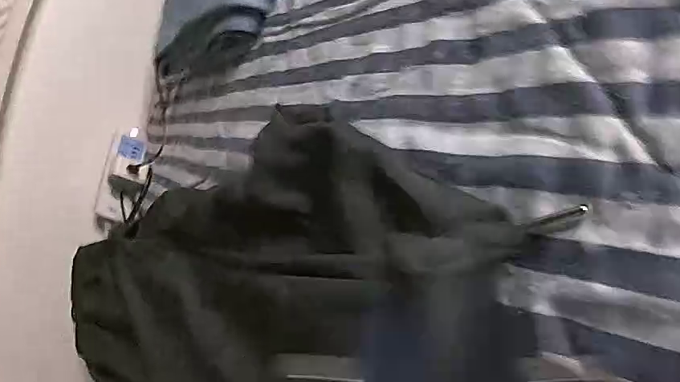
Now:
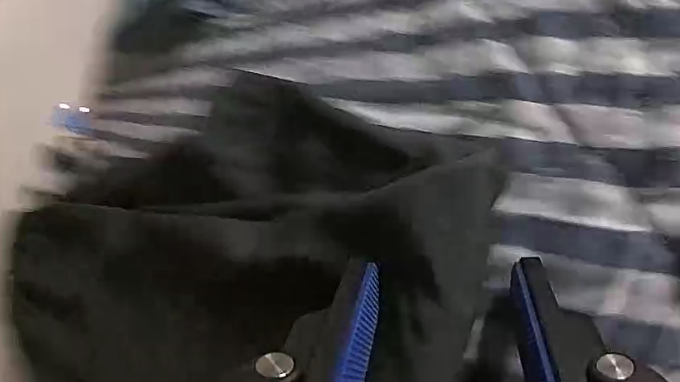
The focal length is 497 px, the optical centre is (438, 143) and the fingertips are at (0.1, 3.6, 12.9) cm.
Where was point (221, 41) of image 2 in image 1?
[266, 57]
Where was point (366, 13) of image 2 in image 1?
[412, 20]
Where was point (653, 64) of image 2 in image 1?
out of view
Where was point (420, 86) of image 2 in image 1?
[479, 101]
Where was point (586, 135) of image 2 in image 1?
[665, 153]
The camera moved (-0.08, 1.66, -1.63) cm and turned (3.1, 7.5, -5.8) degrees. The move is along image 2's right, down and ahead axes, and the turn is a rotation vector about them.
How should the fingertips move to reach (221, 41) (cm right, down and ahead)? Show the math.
Match in image 1: (266, 57)
Lens distortion: too large to triangulate
Estimated depth ≈ 31.4 cm
Right of the camera ≈ -15.0 cm
Down from the camera ≈ -7.1 cm
Offset = (right, down, depth) - fingertips = (-15.0, -7.1, 31.4) - (0.1, 3.6, 12.9) = (-15.1, -10.7, 18.5) cm
Between the fingers? no
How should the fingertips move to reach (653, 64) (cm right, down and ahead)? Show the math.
Match in image 1: out of view, so can't triangulate
Estimated depth ≈ 13.5 cm
Right of the camera ≈ 6.3 cm
Down from the camera ≈ -2.3 cm
Offset = (right, down, depth) - fingertips = (6.3, -2.3, 13.5) - (0.1, 3.6, 12.9) = (6.2, -5.9, 0.6) cm
Between the fingers? no
